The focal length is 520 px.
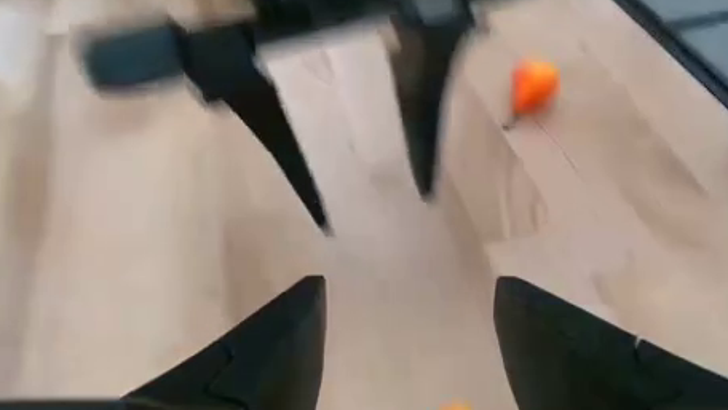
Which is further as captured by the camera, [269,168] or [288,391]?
[269,168]

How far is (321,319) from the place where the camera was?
0.310ft

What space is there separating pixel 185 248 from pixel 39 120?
0.598 ft

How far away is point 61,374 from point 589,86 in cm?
37.2

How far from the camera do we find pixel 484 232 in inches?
11.63

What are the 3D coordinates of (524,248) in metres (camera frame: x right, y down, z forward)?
(0.089, 0.024, 0.287)

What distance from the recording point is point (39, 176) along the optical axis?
0.35m

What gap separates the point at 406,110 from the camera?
239 millimetres

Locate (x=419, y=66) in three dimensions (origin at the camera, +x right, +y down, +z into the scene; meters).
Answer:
(0.023, -0.057, 0.214)

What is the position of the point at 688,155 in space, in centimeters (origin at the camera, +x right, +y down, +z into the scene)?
(20.3, -3.1, 32.0)

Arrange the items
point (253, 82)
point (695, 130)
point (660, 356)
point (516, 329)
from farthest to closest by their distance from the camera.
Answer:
1. point (695, 130)
2. point (253, 82)
3. point (516, 329)
4. point (660, 356)

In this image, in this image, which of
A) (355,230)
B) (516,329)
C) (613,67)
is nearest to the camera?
(516,329)

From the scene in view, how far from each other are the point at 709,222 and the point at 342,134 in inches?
8.93

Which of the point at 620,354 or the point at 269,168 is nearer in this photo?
the point at 620,354

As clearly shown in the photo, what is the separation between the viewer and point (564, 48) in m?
0.39

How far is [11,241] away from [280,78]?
20.8 centimetres

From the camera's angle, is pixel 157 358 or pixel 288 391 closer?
pixel 288 391

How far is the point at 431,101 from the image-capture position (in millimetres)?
221

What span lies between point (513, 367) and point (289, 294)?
0.04 metres

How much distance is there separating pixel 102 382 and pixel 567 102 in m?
0.33

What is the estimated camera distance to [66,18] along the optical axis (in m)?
0.47

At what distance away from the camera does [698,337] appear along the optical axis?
0.814 ft

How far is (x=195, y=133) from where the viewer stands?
363 mm
